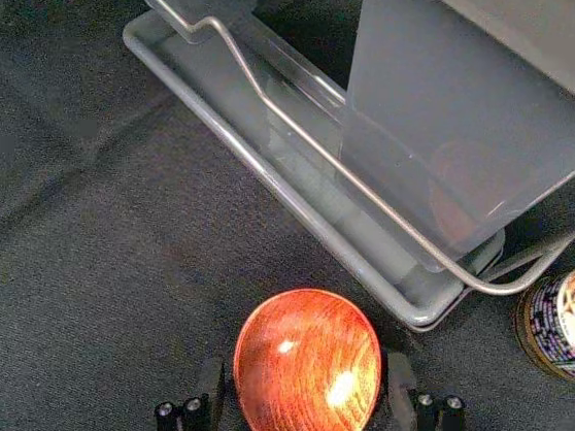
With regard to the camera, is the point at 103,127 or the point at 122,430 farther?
the point at 103,127

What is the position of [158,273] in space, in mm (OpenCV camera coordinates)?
(-65, 29, 203)

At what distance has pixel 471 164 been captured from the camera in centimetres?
10.3

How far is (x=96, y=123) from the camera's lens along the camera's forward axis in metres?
0.233

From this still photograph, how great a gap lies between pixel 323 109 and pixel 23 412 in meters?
0.214

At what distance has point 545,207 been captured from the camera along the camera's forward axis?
0.216 meters

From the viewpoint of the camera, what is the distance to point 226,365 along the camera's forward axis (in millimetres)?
189

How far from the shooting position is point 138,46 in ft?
0.763

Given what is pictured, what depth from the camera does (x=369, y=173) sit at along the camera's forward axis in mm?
149

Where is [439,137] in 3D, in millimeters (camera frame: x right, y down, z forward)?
(39, -20, 106)

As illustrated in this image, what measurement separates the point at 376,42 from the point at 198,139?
0.483 feet

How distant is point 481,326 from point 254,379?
0.354 feet

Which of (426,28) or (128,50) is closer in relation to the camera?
(426,28)

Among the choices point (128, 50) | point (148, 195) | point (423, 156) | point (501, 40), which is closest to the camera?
point (501, 40)

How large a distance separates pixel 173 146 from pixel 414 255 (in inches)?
5.64

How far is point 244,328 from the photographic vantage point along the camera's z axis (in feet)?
0.562

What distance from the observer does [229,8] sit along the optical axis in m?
0.195

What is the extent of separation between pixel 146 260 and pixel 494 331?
6.74 inches

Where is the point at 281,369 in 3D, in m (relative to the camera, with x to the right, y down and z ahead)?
(-0.002, 0.067, 0.175)

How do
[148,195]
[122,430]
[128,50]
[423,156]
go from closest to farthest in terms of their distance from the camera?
[423,156]
[122,430]
[148,195]
[128,50]

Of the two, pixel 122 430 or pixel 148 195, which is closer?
pixel 122 430

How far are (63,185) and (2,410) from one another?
115 millimetres

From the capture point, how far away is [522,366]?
18.4 cm
